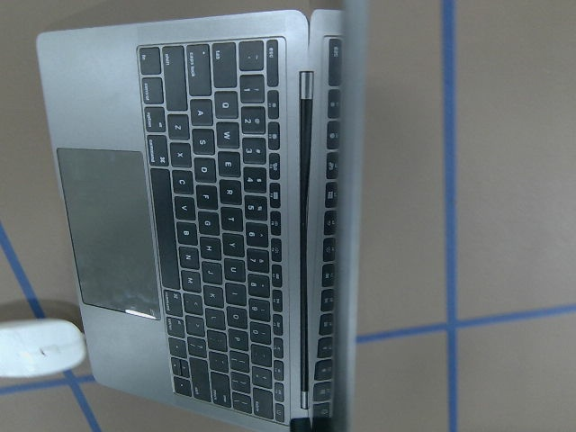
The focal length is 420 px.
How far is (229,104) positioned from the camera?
0.827 feet

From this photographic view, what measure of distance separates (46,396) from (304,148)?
1.380ft

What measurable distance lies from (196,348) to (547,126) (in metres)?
0.338

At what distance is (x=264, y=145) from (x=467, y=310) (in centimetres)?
28.6

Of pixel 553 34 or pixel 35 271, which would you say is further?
pixel 35 271

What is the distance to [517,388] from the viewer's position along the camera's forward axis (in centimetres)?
45.5

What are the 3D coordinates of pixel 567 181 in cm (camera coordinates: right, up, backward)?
(24.4, 3.2, -36.4)

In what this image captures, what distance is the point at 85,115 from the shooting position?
288 millimetres

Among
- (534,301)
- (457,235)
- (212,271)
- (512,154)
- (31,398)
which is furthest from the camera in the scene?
(31,398)

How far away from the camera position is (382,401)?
18.14 inches

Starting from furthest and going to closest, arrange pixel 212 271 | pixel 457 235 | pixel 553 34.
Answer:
1. pixel 457 235
2. pixel 553 34
3. pixel 212 271

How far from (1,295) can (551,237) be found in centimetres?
52.6

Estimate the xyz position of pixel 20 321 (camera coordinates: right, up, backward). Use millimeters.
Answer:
(-255, -99, -397)

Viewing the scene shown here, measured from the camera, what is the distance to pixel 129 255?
0.318 metres

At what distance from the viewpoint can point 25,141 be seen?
0.344 metres

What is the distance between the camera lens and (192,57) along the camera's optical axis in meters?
0.250

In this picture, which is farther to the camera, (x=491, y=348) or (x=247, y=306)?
(x=491, y=348)

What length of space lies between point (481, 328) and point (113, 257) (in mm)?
355

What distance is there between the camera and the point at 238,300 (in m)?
0.297

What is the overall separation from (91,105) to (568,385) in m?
0.539

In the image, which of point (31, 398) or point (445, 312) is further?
point (31, 398)

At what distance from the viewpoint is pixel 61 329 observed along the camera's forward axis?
39.2cm

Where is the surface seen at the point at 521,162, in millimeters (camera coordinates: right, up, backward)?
(200, 47, -357)
